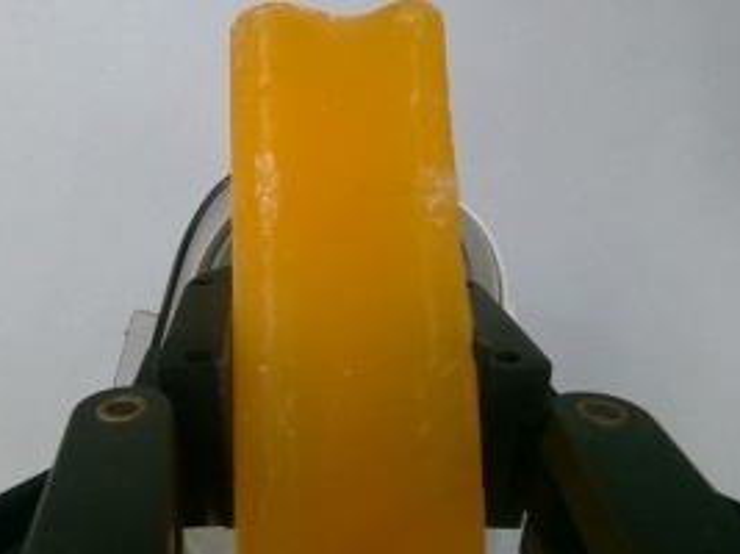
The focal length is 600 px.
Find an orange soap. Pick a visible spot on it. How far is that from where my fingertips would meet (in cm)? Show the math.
Where the fingertips would meet: at (315, 306), depth ≈ 10.8 cm
Orange soap: at (358, 486), depth ≈ 7.6 cm
Ahead = object depth - fingertip depth = 7.6 - 10.8 = -3.2 cm
Right of the fingertips ≈ 0.4 cm
Down from the fingertips ≈ 2.4 cm
Total distance = √(ahead² + right² + down²) = √((-3.2)² + 0.4² + 2.4²) = 4.0 cm
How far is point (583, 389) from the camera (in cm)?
19.3
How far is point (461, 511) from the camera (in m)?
0.07
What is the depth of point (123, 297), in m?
0.21
